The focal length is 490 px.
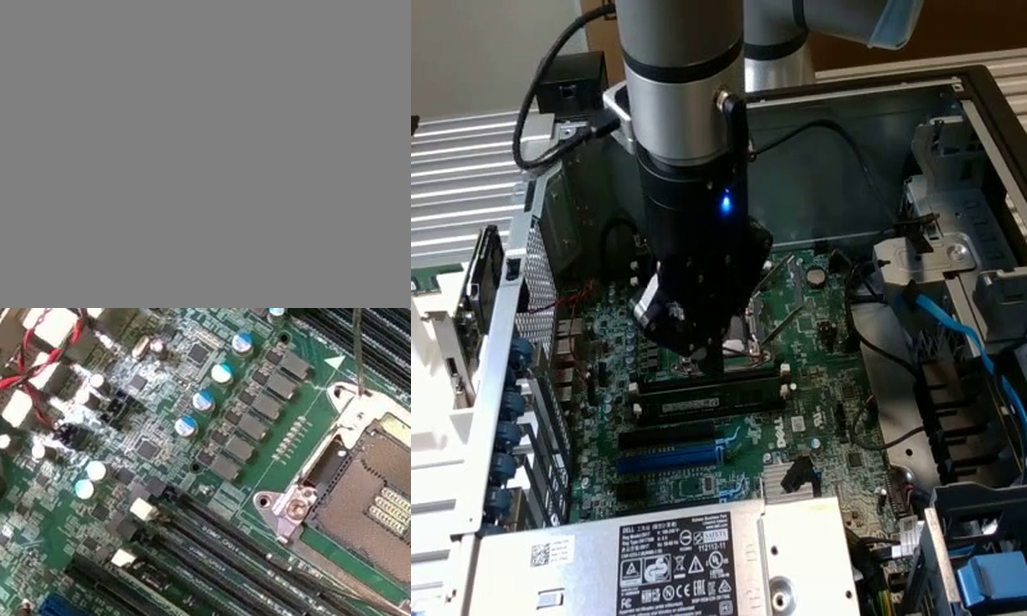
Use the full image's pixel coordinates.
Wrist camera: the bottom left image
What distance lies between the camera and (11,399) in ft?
0.662

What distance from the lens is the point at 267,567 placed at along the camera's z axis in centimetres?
20.2

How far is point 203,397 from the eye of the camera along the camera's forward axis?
0.664ft

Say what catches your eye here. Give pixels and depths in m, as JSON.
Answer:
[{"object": "empty CPU socket", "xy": [393, 507], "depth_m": 0.202}]

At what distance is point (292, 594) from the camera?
0.659ft

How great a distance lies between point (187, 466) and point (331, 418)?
0.065 metres

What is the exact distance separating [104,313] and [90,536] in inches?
3.60

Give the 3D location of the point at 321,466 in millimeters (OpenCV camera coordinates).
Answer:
(50, 2, 204)

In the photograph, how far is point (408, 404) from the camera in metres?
0.204

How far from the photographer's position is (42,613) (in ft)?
0.662

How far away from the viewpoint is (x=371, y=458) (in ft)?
0.662

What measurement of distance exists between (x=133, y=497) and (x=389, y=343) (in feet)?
0.410

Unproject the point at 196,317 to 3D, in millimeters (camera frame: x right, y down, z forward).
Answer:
(-4, -61, 214)

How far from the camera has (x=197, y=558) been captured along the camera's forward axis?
206 mm

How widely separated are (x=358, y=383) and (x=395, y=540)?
0.221ft
